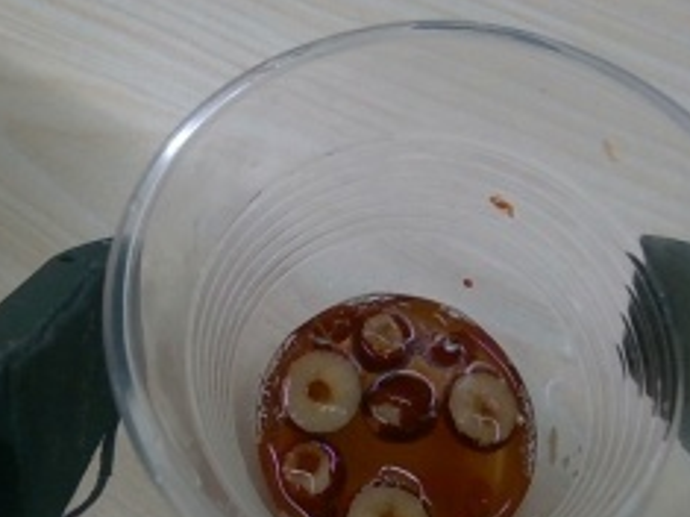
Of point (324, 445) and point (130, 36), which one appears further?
point (130, 36)

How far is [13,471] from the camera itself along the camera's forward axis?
0.063 meters

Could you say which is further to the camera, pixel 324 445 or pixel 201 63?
pixel 201 63

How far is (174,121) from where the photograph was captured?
0.634 feet

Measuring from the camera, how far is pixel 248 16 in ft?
0.709

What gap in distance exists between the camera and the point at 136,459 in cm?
14.7

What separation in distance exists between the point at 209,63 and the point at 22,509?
16.7 centimetres

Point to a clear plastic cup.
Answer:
(438,168)

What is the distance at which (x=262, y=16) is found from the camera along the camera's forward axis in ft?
0.709

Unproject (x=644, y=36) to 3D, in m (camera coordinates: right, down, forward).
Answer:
(0.103, -0.077, 0.219)

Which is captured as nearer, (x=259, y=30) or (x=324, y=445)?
(x=324, y=445)

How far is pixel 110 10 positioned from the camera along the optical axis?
21.5 cm

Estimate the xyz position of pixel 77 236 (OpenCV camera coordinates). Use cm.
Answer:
(-7.4, -0.6, 17.3)

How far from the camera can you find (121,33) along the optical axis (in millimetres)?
210

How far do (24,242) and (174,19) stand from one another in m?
0.093

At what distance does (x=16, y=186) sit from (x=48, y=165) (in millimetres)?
11

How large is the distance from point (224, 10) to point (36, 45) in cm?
6.4

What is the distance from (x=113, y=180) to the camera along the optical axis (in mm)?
182
